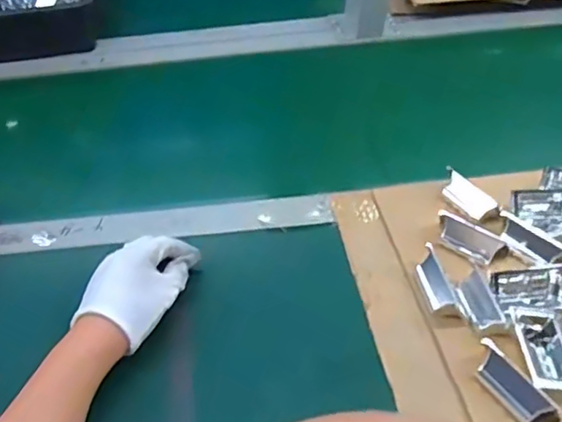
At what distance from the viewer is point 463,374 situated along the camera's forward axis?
0.490 m

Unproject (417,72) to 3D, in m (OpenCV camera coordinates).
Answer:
(0.205, -0.213, 0.855)

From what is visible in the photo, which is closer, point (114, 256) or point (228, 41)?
point (114, 256)

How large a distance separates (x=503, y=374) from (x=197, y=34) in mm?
651

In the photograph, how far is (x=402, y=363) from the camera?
1.624 feet

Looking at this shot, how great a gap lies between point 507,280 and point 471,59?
1.471ft

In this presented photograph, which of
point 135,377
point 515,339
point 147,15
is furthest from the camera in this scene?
point 147,15

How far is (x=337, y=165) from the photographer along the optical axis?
94.5 cm

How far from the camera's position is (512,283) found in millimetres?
539

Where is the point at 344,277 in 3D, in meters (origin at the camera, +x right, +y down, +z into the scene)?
(0.057, 0.061, 0.553)

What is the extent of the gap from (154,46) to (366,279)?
52.3cm

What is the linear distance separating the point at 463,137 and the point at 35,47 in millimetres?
684

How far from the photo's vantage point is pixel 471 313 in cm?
51.3

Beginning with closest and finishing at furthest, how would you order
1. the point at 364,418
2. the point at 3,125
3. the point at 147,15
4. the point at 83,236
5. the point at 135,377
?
the point at 364,418
the point at 135,377
the point at 83,236
the point at 3,125
the point at 147,15

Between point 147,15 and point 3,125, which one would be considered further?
point 147,15

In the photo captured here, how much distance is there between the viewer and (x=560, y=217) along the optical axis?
1.967ft

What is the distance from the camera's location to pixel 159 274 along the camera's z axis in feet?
1.606

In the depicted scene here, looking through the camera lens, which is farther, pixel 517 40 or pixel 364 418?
pixel 517 40

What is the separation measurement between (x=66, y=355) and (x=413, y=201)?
0.370 meters

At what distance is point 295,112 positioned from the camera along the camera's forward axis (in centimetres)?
91.8

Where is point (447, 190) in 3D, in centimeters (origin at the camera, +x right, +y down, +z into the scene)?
(16.9, -2.4, 60.4)

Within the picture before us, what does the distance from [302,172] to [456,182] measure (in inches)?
16.24

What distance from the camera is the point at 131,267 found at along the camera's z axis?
0.474 meters
